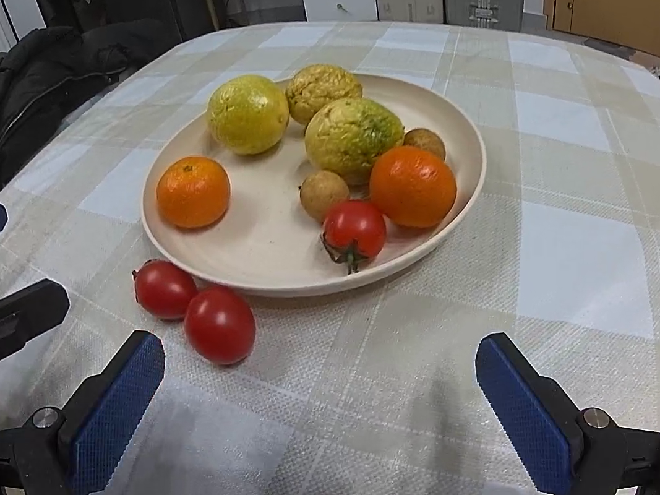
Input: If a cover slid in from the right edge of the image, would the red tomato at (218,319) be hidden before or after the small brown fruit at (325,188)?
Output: After
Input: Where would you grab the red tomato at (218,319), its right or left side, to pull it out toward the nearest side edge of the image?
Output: Left
